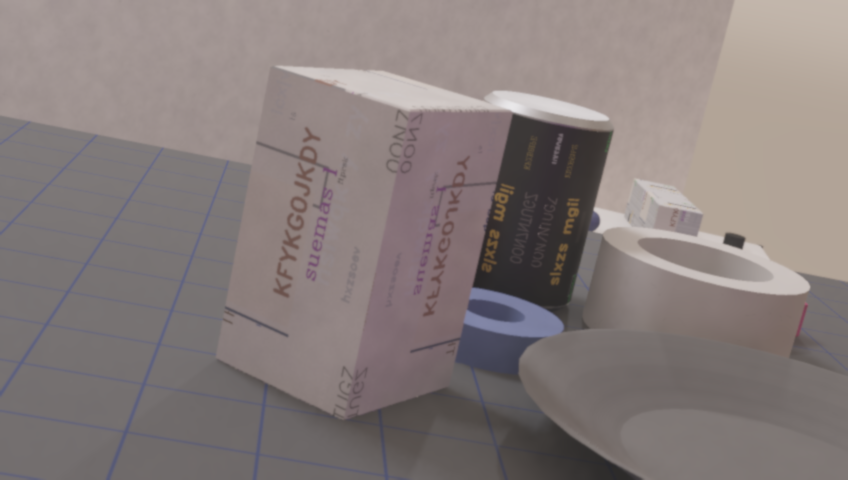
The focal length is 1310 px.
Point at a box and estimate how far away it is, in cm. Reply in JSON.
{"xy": [360, 236], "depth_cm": 49.8}
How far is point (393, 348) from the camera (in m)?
0.52
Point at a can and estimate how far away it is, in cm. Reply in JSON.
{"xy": [542, 199], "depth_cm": 69.8}
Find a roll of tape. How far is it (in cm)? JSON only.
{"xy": [692, 295], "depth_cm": 66.7}
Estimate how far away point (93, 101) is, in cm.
420.8
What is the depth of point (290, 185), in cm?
51.5
